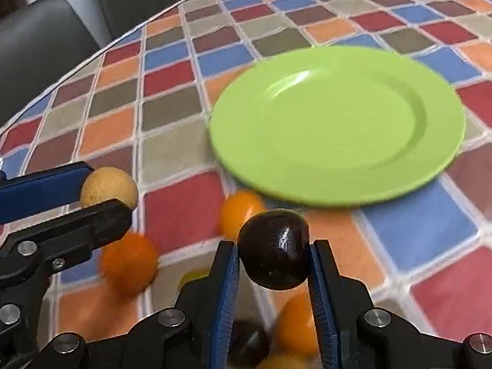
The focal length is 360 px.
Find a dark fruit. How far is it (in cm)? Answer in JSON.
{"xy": [272, 237], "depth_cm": 11.4}
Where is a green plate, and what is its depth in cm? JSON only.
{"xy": [320, 125], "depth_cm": 30.5}
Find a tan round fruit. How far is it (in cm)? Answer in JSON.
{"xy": [106, 183], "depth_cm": 13.4}
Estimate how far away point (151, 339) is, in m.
0.07
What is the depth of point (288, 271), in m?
0.11
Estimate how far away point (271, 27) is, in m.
0.50
